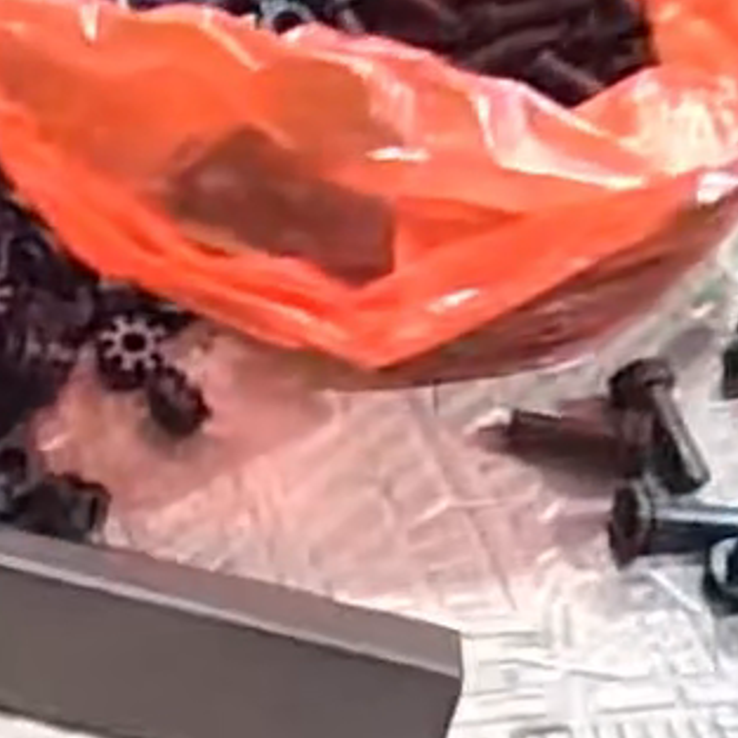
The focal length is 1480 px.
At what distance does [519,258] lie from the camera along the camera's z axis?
0.372m

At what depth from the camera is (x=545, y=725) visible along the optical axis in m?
0.375

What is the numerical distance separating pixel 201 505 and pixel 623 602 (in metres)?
0.113

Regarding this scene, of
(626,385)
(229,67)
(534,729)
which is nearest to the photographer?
(229,67)

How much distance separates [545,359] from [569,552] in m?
0.067

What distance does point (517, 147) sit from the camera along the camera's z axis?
349 mm

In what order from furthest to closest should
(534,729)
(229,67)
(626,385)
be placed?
1. (626,385)
2. (534,729)
3. (229,67)

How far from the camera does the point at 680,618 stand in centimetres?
40.1

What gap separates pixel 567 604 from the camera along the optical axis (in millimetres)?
398

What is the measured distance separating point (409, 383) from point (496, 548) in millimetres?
57

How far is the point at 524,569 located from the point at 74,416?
12.9 cm

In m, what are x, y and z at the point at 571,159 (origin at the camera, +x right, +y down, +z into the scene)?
(0.047, -0.049, 0.352)

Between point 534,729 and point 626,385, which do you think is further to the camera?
point 626,385

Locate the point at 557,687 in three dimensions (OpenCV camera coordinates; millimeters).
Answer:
(46, 79, 383)

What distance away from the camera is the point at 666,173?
0.360m

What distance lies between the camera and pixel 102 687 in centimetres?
36.2

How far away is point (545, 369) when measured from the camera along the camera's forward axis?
45.0 cm

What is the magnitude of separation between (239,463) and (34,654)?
3.14 inches

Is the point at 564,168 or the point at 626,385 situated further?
the point at 626,385

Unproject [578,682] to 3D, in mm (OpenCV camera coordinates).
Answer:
(52, 78, 385)

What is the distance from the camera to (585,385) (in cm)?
44.9

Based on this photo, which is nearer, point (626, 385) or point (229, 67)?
point (229, 67)

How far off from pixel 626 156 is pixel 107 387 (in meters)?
0.158
